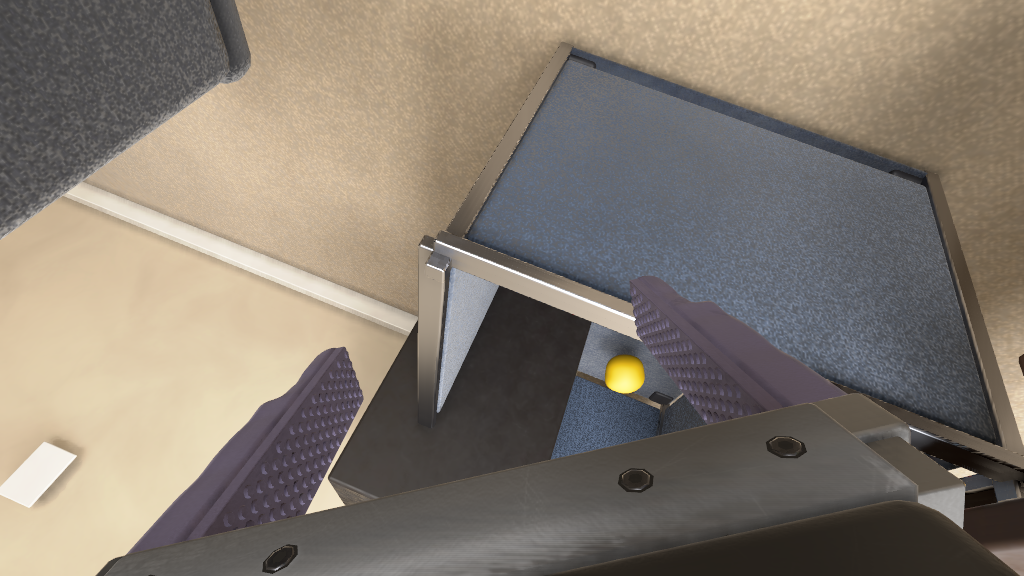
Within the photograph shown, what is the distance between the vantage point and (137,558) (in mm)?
73

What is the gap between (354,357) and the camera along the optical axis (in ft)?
6.740

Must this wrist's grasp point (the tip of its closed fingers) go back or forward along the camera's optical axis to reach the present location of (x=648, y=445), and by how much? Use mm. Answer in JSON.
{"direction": "back", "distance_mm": 114}

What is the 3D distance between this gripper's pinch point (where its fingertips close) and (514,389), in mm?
1182

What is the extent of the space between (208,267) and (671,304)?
2.502 m

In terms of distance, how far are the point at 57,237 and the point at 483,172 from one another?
96.59 inches

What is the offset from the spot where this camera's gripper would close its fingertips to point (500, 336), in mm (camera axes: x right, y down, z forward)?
(-27, 125, 1240)

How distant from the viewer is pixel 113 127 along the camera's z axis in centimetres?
54.7

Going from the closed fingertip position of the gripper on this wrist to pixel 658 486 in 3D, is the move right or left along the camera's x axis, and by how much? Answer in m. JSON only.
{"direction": "right", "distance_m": 0.027}

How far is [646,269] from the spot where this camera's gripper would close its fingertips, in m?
0.547

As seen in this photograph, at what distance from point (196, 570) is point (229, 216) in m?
2.349

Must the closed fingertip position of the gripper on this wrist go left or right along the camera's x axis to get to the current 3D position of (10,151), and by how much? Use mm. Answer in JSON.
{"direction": "left", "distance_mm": 480}

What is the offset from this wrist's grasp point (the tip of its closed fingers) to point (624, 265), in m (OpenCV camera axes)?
(0.171, -0.053, 0.503)

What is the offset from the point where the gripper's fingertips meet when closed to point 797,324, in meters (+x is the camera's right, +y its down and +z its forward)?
(0.416, 0.032, 0.494)

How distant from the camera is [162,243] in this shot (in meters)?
2.214

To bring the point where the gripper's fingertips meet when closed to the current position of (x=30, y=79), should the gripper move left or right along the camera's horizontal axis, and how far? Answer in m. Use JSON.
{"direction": "left", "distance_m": 0.454}

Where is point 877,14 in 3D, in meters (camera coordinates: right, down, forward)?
(0.620, -0.464, 0.803)

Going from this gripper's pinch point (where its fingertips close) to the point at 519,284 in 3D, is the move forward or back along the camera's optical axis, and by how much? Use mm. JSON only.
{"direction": "forward", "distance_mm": 447}

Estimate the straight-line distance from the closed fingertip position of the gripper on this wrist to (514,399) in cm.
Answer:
117.1

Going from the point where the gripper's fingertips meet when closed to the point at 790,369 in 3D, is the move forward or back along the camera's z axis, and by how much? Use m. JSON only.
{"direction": "back", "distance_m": 0.085}
